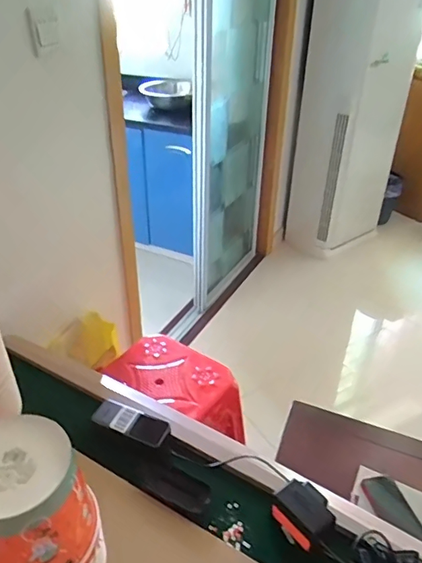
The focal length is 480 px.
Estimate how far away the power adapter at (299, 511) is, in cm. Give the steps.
Opposite edges: (280, 489), (325, 534)
Real span ≈ 8.7 cm
Apparent span = sqrt((325 - 280)^2 + (534 - 489)^2) = 64 px
Distance from the camera = focal length * real span / apparent span = 480 * 8.7 / 64 = 65.2 cm
